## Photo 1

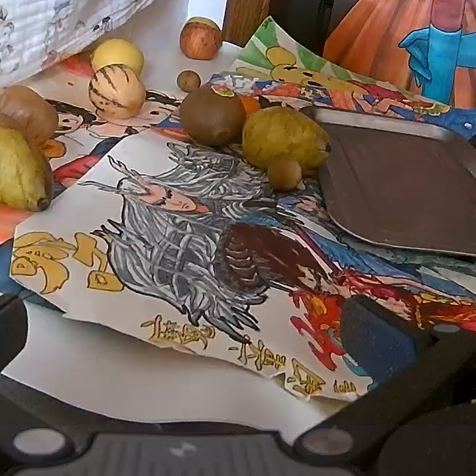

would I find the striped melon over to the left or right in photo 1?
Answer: left
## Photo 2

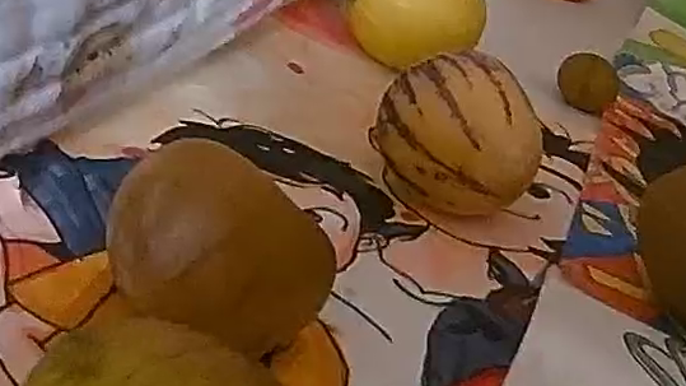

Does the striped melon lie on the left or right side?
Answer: right
